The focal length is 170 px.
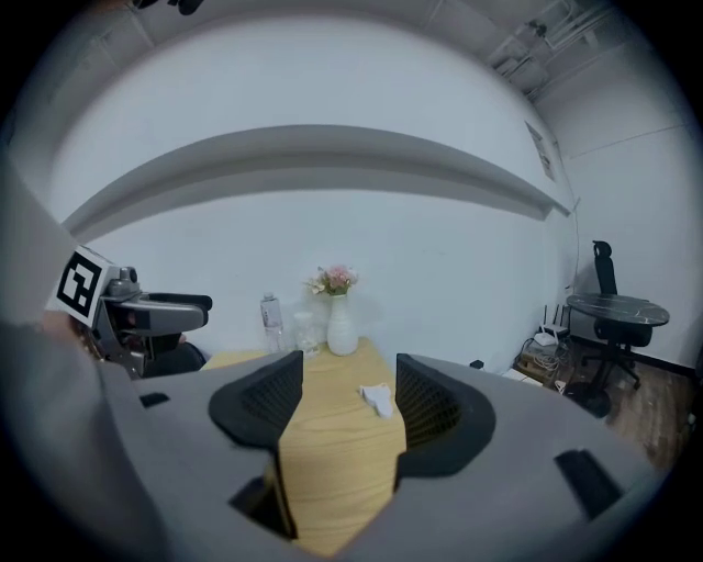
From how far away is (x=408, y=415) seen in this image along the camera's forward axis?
0.072 meters

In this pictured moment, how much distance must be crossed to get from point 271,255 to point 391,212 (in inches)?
19.31

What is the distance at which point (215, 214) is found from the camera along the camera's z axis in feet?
1.647

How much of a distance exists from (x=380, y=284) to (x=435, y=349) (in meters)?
0.441

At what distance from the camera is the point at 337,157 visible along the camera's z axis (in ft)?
1.917

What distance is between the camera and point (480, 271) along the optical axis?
2.488ft

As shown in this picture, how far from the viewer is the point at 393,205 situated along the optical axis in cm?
64.1

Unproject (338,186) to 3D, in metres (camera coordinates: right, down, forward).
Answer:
(-0.048, -0.347, 0.593)

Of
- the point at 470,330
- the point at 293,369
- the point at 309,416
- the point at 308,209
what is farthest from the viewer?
the point at 470,330

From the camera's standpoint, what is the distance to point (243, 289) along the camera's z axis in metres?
0.540

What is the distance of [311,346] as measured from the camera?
1.618ft

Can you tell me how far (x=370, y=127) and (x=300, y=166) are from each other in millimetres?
293

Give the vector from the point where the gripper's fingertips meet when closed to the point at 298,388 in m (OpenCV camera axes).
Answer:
(-0.026, 0.017, -0.017)

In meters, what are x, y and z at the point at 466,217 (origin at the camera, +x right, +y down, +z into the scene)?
(0.587, -0.297, 0.725)

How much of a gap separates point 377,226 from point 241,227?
51.3cm

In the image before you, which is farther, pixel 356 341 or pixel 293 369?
pixel 356 341

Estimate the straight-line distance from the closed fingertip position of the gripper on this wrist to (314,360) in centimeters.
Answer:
45.6

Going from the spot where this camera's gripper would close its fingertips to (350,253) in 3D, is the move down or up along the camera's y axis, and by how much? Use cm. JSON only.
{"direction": "up", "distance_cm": 13.9}

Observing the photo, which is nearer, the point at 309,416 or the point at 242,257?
the point at 309,416

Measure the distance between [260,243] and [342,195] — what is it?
349mm

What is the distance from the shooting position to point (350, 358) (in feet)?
1.615

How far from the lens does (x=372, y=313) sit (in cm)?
64.1

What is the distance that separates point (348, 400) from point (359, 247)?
19.28 inches

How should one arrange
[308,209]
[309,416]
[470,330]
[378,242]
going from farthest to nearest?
[470,330] → [378,242] → [308,209] → [309,416]

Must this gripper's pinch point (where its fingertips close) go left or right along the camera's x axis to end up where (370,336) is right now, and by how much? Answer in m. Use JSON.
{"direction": "right", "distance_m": 0.085}

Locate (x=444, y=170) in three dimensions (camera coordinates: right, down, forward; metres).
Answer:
(0.468, -0.531, 0.690)

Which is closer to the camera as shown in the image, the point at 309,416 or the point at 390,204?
the point at 309,416
